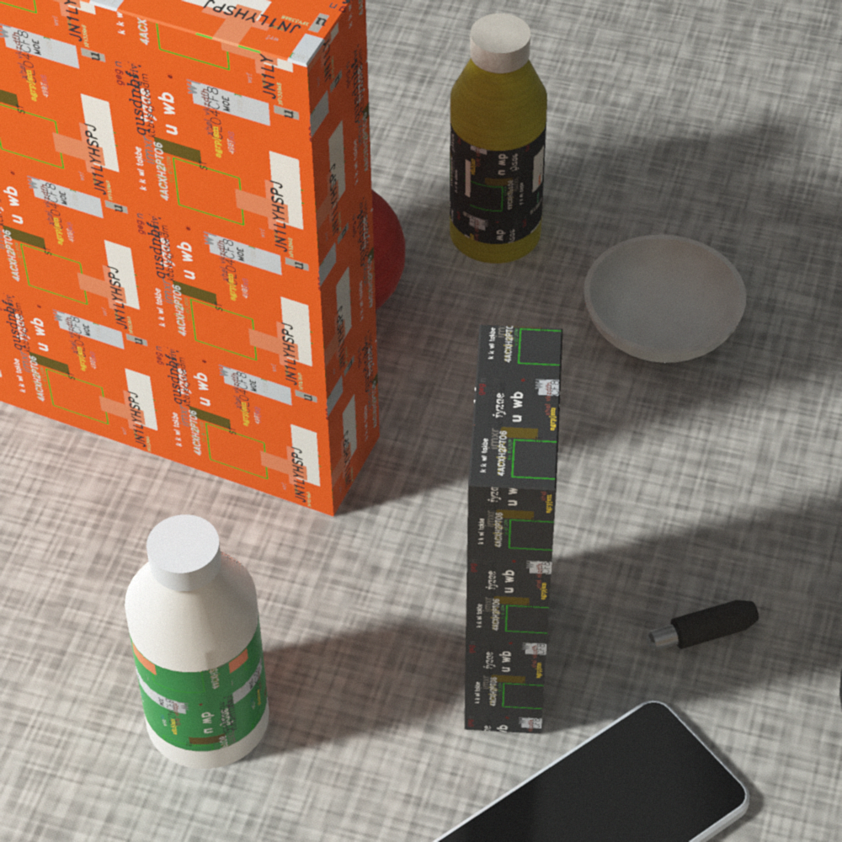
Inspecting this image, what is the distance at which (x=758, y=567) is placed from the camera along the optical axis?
1105 mm

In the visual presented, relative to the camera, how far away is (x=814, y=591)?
1.096m

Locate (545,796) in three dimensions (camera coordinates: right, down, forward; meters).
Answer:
(0.055, 0.166, 1.016)

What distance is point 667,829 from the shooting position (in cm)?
100.5

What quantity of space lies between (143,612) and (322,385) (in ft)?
0.480

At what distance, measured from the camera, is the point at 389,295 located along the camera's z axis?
1.188 metres

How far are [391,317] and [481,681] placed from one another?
0.262 meters

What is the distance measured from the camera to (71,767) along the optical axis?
3.400 feet

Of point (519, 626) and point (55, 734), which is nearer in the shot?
point (519, 626)

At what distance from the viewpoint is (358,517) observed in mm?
1126

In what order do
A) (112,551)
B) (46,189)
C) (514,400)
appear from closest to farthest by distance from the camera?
(514,400) < (46,189) < (112,551)

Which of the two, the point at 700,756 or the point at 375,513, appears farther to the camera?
the point at 375,513

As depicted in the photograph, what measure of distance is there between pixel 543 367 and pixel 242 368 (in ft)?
0.589

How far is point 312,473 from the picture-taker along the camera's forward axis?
1.105 m

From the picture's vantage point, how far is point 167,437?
3.722 feet

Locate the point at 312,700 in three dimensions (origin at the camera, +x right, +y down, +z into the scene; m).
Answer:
(-0.050, 0.129, 1.058)

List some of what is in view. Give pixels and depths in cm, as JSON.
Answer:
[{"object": "box", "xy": [511, 525], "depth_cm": 92.6}, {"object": "bowl", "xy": [664, 297], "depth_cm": 121.2}]

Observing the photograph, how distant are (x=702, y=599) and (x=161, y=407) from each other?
27.7cm
